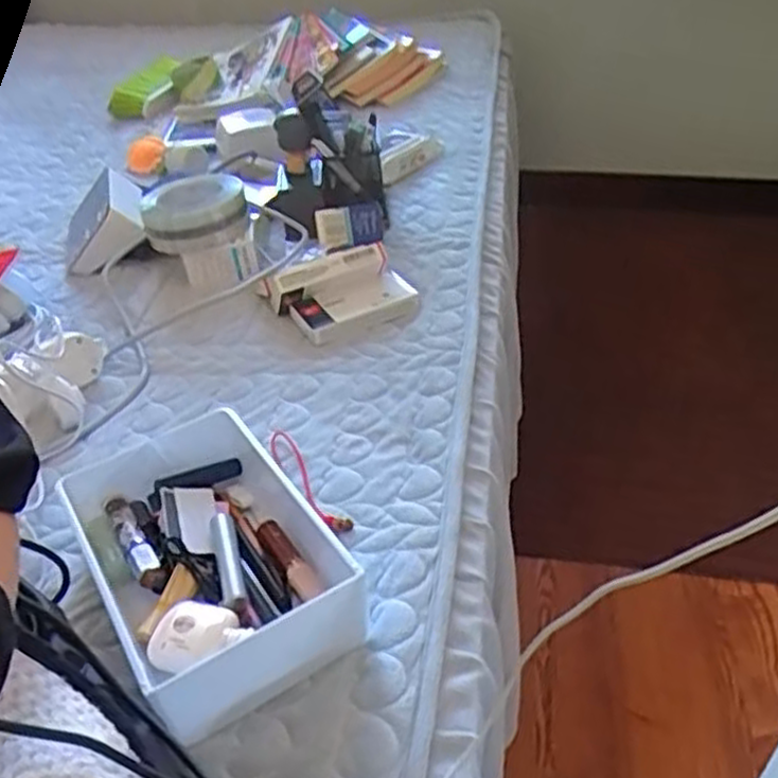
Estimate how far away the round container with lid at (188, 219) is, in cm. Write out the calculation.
Endpoints: (140, 213), (248, 213)
Real size ~ 12.6 cm
Size in the image = 248 - 140 = 108 px
Focal length ~ 810 px
Depth = focal length * real size / size in the image = 810 * 12.6 / 108 = 94.5 cm
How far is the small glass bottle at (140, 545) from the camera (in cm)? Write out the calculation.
Endpoints: (109, 500), (161, 591)
Real size ~ 7.8 cm
Size in the image = sqrt((161 - 109)**2 + (591 - 500)**2) = 105 px
Depth = focal length * real size / size in the image = 810 * 7.8 / 105 = 60.2 cm
